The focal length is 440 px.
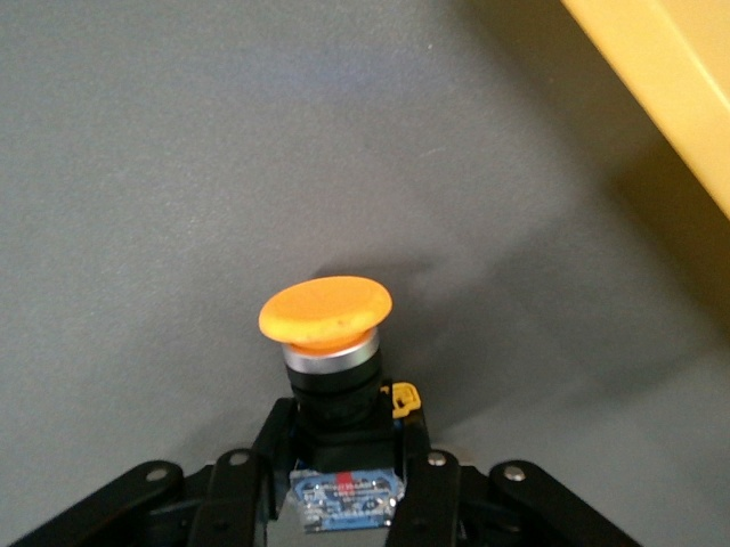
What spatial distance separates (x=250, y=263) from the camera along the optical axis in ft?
0.496

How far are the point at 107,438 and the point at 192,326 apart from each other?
6.4 cm

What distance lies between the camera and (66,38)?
13.3 cm

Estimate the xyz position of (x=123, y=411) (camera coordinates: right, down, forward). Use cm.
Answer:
(-9.6, 5.4, 17.1)

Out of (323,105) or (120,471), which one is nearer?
(323,105)

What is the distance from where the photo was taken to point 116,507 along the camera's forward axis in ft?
0.317

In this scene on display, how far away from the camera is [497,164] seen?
0.137 meters

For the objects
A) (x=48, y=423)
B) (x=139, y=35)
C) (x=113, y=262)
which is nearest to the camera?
(x=139, y=35)

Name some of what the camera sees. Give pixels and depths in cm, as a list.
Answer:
- orange-capped button [329, 332]: 12.1 cm

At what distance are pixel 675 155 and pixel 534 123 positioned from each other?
4.4 centimetres

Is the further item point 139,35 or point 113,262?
point 113,262

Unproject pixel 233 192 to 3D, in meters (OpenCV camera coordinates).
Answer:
(-0.044, -0.027, 0.144)

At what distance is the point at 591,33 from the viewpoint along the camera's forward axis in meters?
0.097

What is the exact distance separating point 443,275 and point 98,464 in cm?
15.9

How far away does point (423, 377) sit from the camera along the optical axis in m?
0.161

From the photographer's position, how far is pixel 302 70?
0.133m

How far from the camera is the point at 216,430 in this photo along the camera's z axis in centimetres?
17.2

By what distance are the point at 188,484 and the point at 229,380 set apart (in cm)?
5.4
